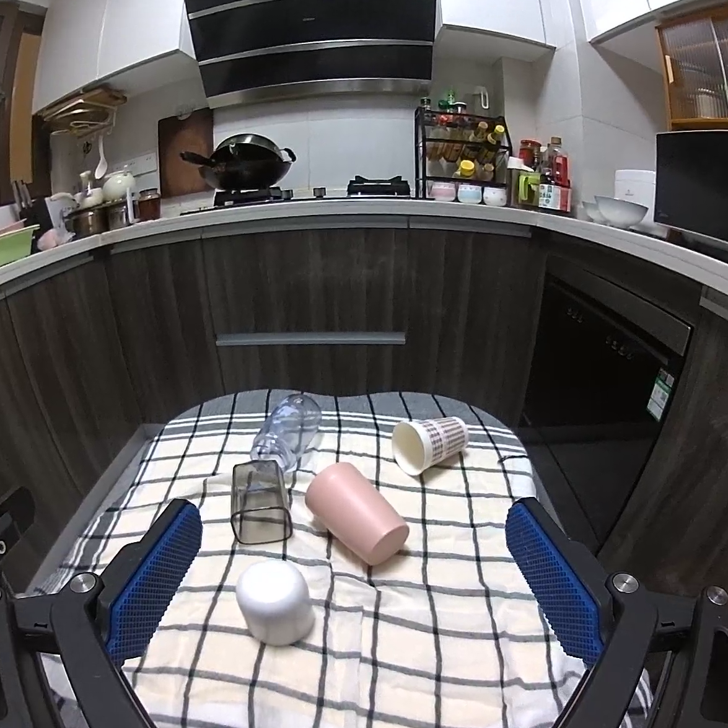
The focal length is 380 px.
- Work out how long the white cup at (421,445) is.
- 4.2 inches
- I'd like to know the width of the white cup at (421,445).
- 2.4 inches
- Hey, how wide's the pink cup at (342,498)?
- 2.6 inches
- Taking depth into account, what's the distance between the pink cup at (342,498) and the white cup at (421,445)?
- 5.4 inches
